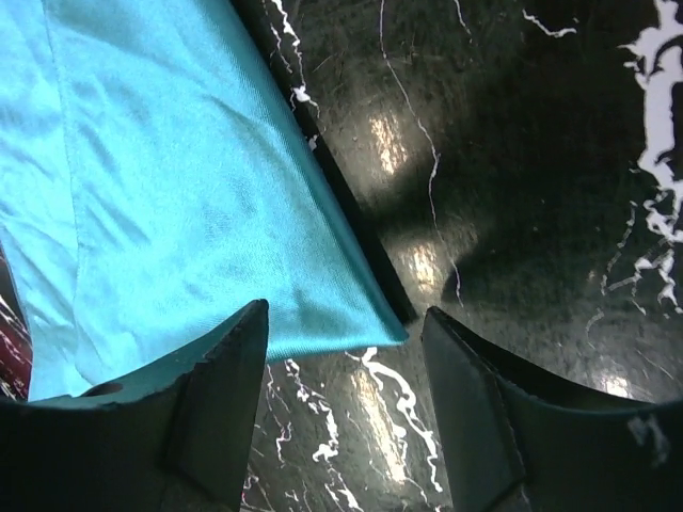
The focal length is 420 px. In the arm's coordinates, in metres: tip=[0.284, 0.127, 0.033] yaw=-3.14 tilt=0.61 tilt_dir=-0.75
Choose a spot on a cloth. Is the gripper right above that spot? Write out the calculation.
Cloth: pixel (167, 200)
Going straight down, the gripper lands at: (355, 298)
Offset right in the picture ≈ -0.097 m
Offset up in the picture ≈ 0.024 m
Picture right, in the arm's axes = (cos(yaw), sin(yaw)) = (cos(-3.14), sin(-3.14)) = (-1.000, -0.002)
Picture up, in the arm's axes = (-sin(yaw), cos(yaw)) = (0.002, -1.000)
Move = offset right · picture right + offset up · picture up = -0.097 · (-1.000, -0.002) + 0.024 · (0.002, -1.000) = (0.097, -0.024) m
Target = tip + move = (0.284, 0.127) + (0.097, -0.024) = (0.381, 0.103) m
Distance to move = √(0.097² + (-0.024)²) = 0.100 m
Lined up (within 0.02 m)? 0.100 ≥ 0.02, so no
